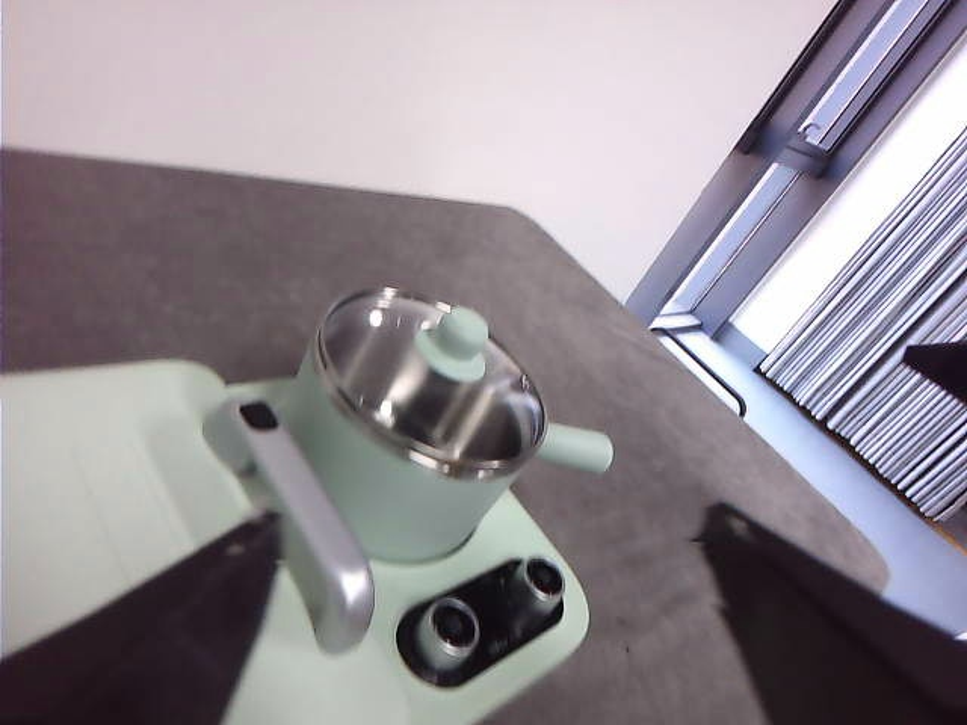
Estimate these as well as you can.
Were the photo printed and hung upside down on a wall, which of the knob near (447,630) or the lid near (414,363) would be seen nearer the ceiling?
=> the knob
If rows were numbered upward starting from the bottom edge, which of the lid near (414,363) or the knob near (447,630) would be in a lower-numbered row?
=> the knob
